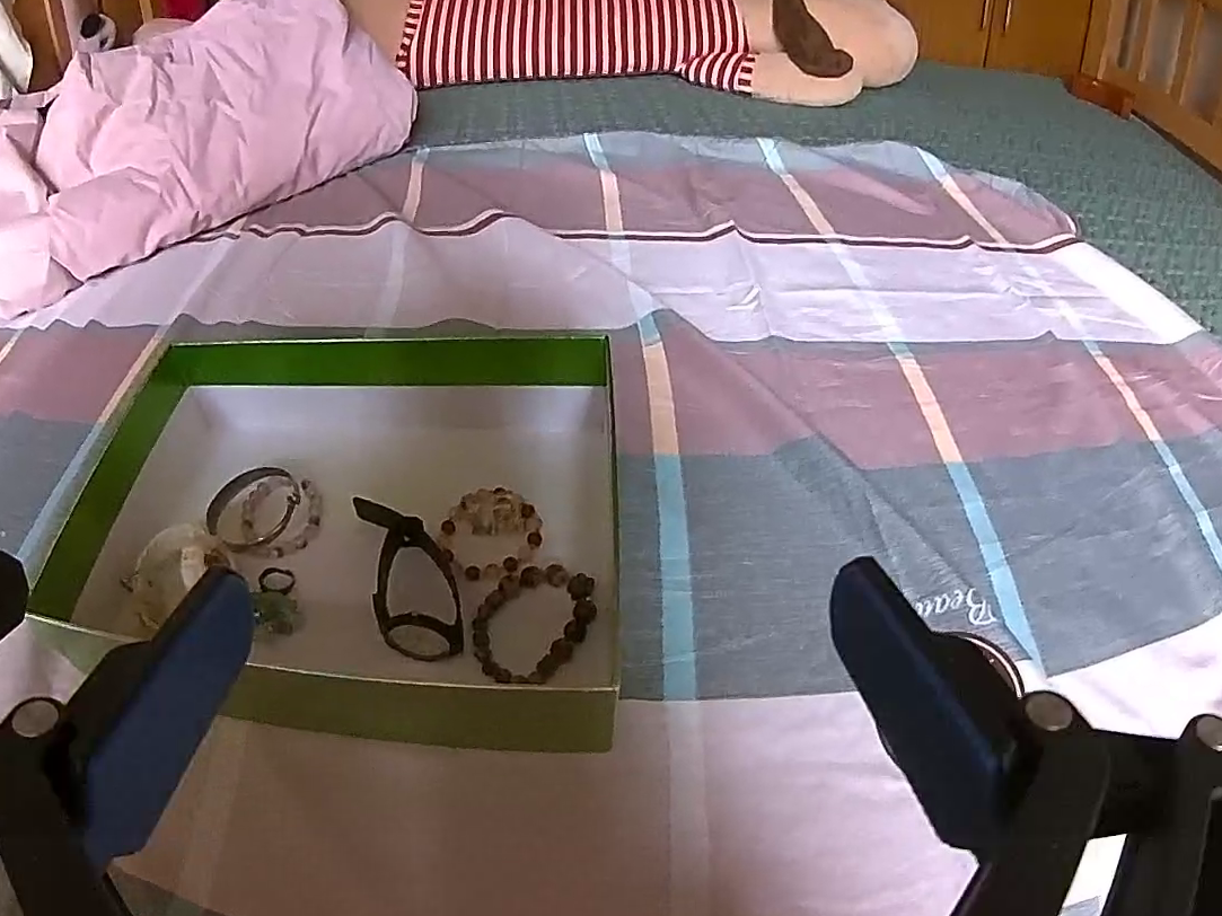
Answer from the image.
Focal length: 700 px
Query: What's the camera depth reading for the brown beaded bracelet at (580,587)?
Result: 33.0cm
